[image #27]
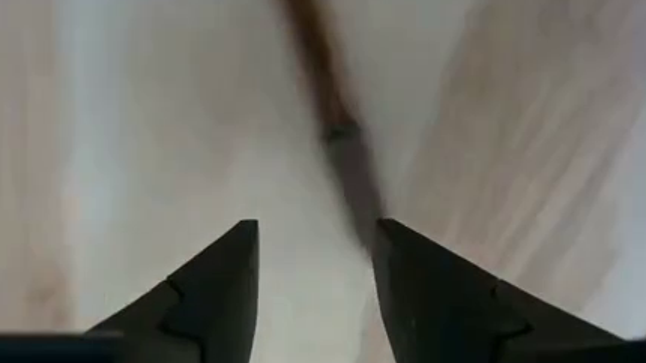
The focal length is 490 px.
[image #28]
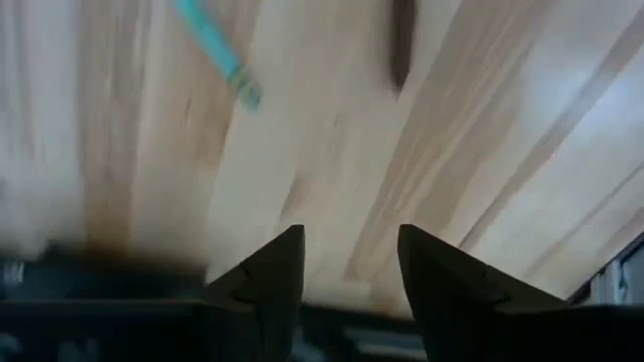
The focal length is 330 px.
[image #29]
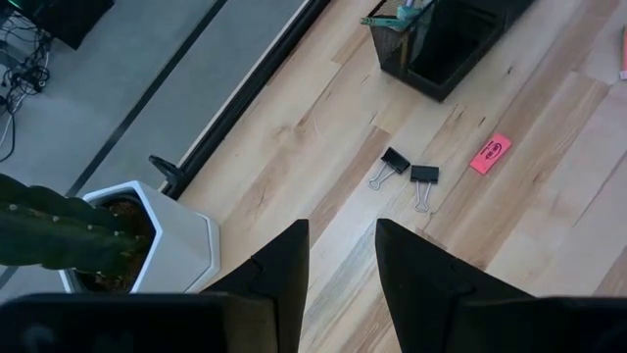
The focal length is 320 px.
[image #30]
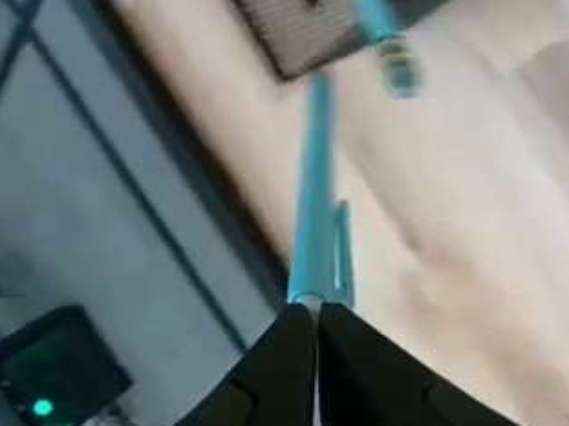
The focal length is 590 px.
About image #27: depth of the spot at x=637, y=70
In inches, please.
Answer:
About 4.6 inches.
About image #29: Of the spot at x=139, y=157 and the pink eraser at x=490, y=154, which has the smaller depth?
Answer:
The pink eraser at x=490, y=154.
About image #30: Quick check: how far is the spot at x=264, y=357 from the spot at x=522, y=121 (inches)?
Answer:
About 8.9 inches.
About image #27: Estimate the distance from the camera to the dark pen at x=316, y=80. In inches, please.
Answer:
About 4.5 inches.
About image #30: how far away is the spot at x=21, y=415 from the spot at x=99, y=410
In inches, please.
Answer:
About 11.9 inches.
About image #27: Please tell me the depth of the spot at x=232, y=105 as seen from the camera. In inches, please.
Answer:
About 4.6 inches.
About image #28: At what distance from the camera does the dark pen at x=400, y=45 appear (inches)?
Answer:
About 6.5 inches.
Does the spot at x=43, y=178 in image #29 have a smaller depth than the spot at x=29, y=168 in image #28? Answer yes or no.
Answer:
No.
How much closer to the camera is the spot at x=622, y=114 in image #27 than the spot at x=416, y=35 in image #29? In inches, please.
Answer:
10.6 inches.
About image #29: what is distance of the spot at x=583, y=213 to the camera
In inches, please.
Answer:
About 13.2 inches.
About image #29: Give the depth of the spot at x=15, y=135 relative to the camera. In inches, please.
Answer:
About 81.0 inches.
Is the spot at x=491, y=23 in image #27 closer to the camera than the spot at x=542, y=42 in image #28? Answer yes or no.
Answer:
Yes.
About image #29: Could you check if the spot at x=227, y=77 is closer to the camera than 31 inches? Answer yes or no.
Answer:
No.
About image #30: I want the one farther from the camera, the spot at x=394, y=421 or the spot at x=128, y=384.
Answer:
The spot at x=128, y=384.
